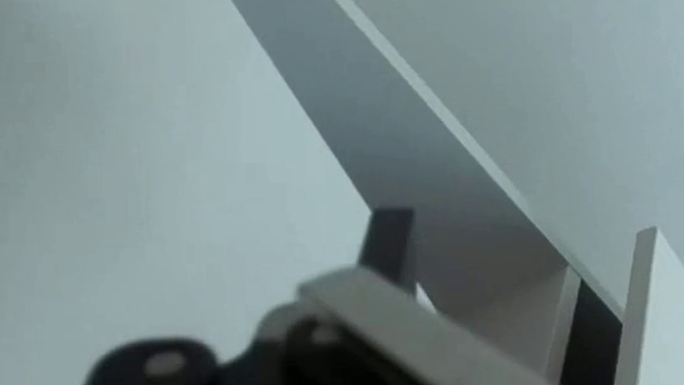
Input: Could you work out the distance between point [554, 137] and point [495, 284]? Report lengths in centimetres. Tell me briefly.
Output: Looks like 7.7 cm.
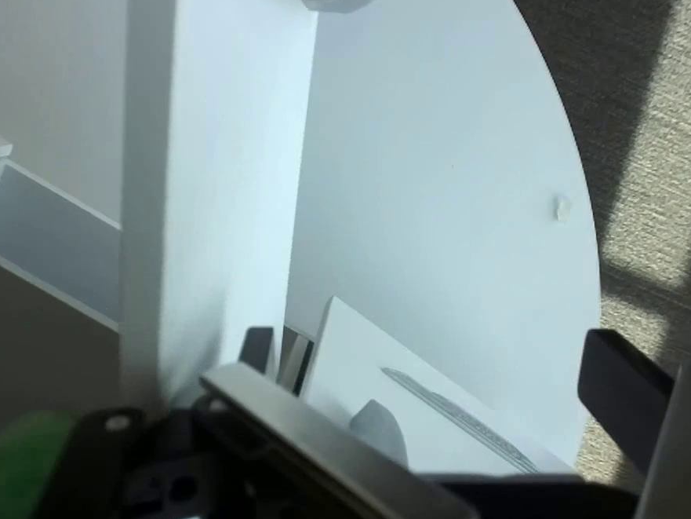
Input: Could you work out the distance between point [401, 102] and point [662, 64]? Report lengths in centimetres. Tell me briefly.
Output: Looks like 97.3 cm.
